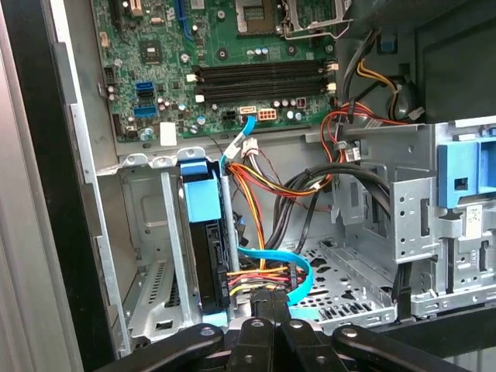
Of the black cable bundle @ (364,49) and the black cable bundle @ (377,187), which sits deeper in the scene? The black cable bundle @ (364,49)
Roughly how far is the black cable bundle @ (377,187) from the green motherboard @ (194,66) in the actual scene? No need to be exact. Approx. 0.21 metres
